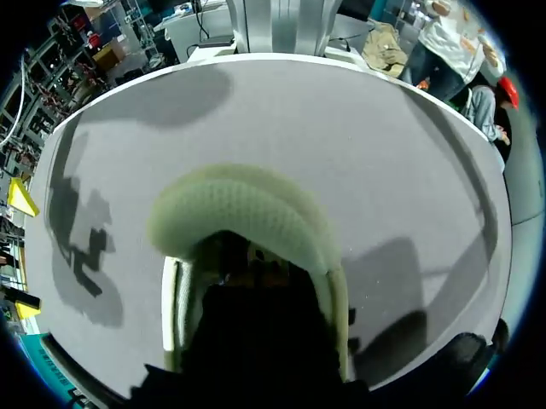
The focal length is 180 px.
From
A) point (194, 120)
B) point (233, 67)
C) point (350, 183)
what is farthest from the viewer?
point (233, 67)

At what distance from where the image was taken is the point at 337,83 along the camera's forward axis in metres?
0.200

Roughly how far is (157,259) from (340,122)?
23.8cm

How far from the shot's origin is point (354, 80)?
0.674ft

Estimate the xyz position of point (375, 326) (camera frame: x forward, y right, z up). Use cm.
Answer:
(12.0, 10.5, -11.8)

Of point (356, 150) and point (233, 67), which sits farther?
point (233, 67)

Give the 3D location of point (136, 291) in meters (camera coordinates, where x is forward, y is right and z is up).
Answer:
(0.131, -0.131, -0.089)

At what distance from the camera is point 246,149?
16.7 centimetres

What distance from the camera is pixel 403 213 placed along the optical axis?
0.149 meters

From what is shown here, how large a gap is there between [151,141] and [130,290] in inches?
6.66

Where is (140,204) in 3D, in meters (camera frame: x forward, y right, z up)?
(0.154, -0.131, 0.000)

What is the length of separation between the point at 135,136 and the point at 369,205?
28.6cm

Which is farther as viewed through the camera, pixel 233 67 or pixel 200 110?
pixel 233 67

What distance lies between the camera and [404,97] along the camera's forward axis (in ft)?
0.665

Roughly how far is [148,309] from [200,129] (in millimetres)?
197

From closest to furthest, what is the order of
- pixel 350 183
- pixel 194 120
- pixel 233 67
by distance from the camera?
1. pixel 350 183
2. pixel 194 120
3. pixel 233 67

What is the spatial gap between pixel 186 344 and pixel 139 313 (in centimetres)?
12.9

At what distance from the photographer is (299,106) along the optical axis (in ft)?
0.602

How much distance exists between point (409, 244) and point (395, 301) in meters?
0.060

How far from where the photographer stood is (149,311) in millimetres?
126

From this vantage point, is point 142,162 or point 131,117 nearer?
point 142,162

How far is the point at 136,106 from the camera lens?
0.649ft

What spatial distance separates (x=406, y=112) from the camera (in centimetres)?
19.1
